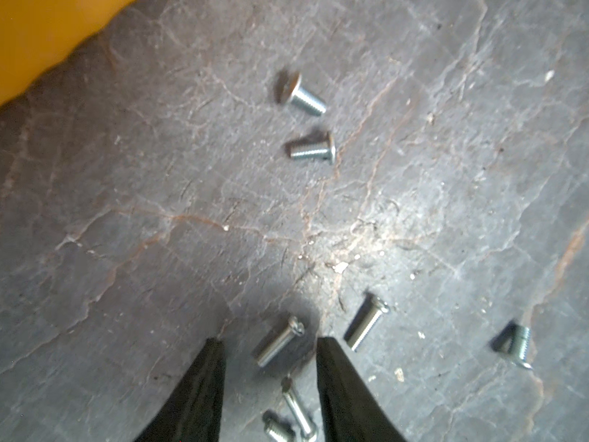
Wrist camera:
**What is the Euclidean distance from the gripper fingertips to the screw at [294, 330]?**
Around 1.4 centimetres to the screw at [294, 330].

